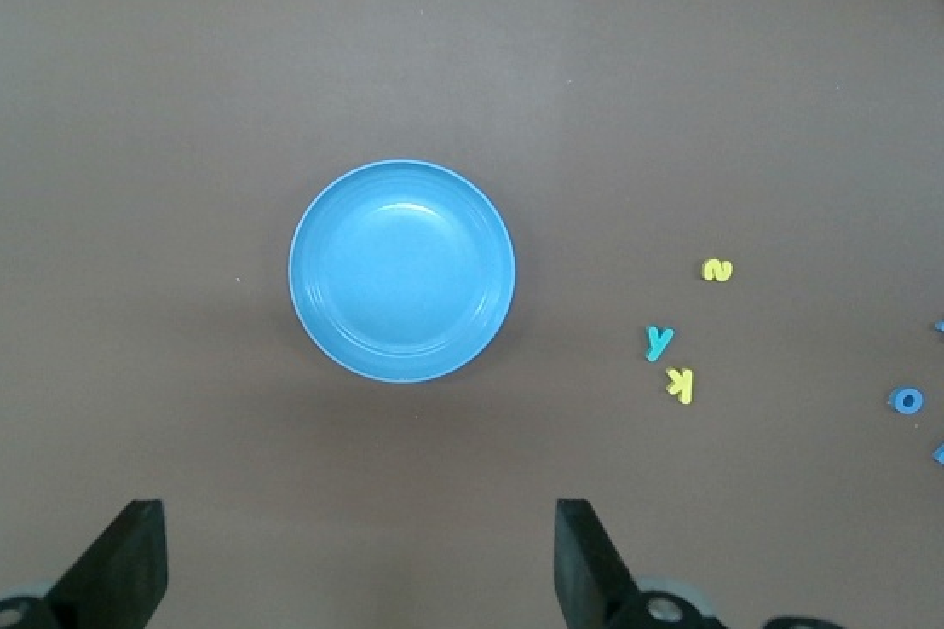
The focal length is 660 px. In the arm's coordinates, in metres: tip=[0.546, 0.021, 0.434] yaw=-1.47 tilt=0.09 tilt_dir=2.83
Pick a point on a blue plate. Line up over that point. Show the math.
Blue plate: at (401, 256)
Where the gripper would land: (409, 253)
Error right in the image ≈ -0.007 m
Error up in the image ≈ -0.002 m
Image right, in the arm's axes = (cos(yaw), sin(yaw)) = (cos(-1.47), sin(-1.47)) = (0.101, -0.995)
Image up, in the arm's axes = (-sin(yaw), cos(yaw)) = (0.995, 0.101)
Move = error right × image right + error up × image up = -0.007 × (0.101, -0.995) + (-0.002) × (0.995, 0.101) = (-0.003, 0.007) m
Goal = tip + move = (0.546, 0.021) + (-0.003, 0.007) = (0.543, 0.028) m
Length of the move = √((-0.003)² + 0.007²) = 0.008 m
Lined up before the move (within 0.02 m)? 0.008 < 0.02, so yes
